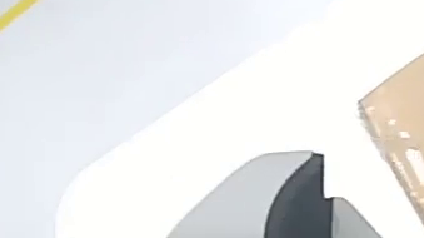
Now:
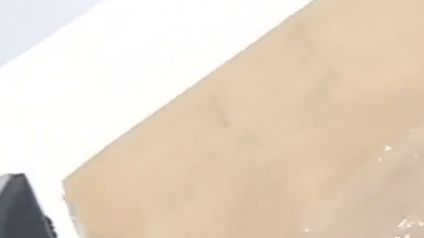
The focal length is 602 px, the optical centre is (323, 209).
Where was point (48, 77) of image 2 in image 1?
[293, 61]
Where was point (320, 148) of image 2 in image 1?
out of view
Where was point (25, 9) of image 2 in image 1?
[233, 37]
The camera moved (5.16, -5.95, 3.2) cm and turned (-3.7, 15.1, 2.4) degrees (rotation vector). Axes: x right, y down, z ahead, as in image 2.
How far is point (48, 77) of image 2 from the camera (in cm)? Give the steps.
Match in image 1: (293, 61)
Lens distortion: too large to triangulate
Depth by eye ≈ 49.8 cm
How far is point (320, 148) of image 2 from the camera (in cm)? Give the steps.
Match in image 1: out of view, so can't triangulate
Depth by eye ≈ 22.6 cm
